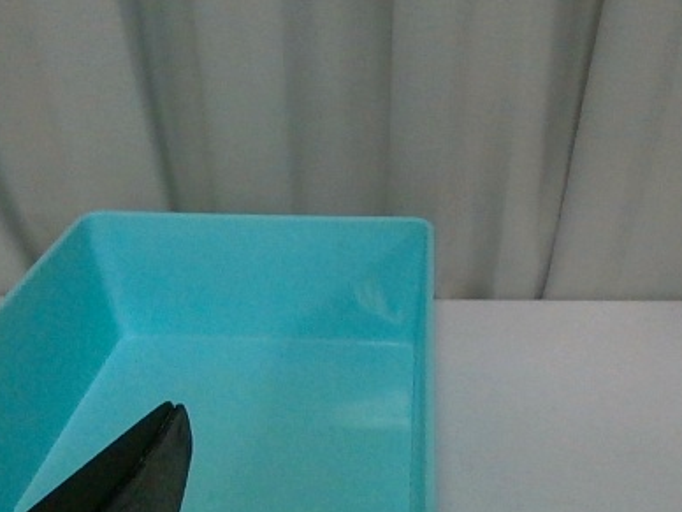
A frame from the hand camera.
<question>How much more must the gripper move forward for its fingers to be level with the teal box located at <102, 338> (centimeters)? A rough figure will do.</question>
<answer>32</answer>
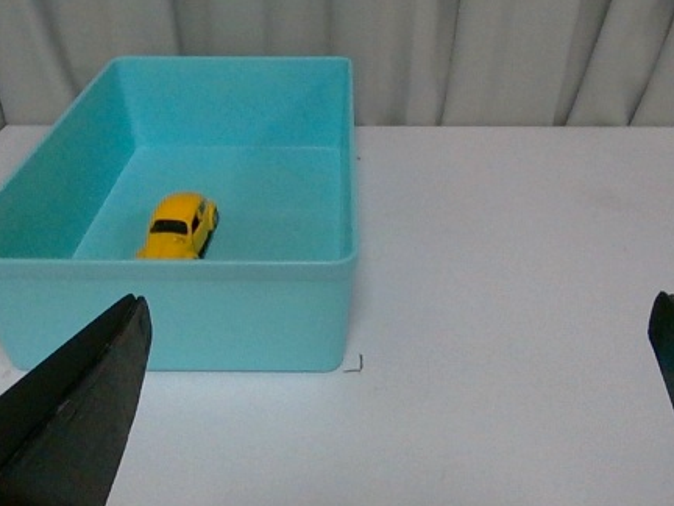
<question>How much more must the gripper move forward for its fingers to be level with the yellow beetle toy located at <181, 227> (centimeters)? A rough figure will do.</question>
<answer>31</answer>
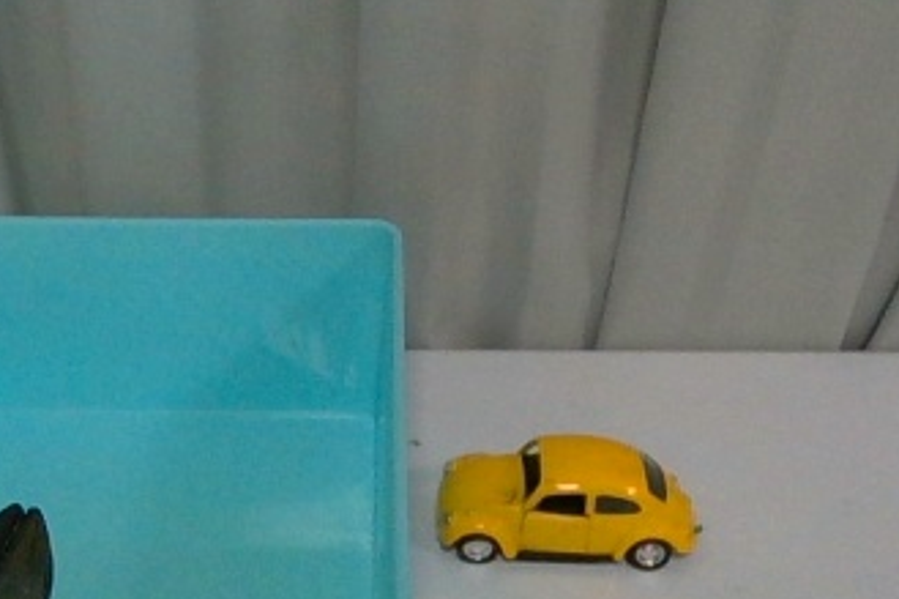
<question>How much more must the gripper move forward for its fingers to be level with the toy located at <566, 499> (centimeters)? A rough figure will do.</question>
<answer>25</answer>
